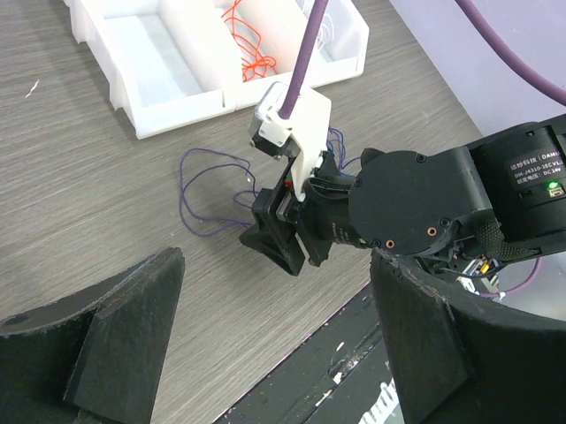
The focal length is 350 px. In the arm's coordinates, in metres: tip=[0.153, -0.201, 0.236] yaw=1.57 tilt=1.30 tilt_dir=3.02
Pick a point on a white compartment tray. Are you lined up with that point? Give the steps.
White compartment tray: pixel (168, 55)
Spot straight below the gripper: (182, 314)
Offset right in the image ≈ -0.053 m
Offset up in the image ≈ 0.306 m
Image right, in the arm's axes = (cos(yaw), sin(yaw)) = (cos(1.57), sin(1.57)) = (0.001, 1.000)
Image up, in the arm's axes = (-sin(yaw), cos(yaw)) = (-1.000, 0.001)
Move = offset right × image right + offset up × image up = -0.053 × (0.001, 1.000) + 0.306 × (-1.000, 0.001) = (-0.306, -0.053) m
Target = tip + move = (0.153, -0.201) + (-0.306, -0.053) = (-0.153, -0.254) m
Distance to move = √((-0.306)² + (-0.053)²) = 0.311 m
Lined up (within 0.02 m)? 0.311 ≥ 0.02, so no
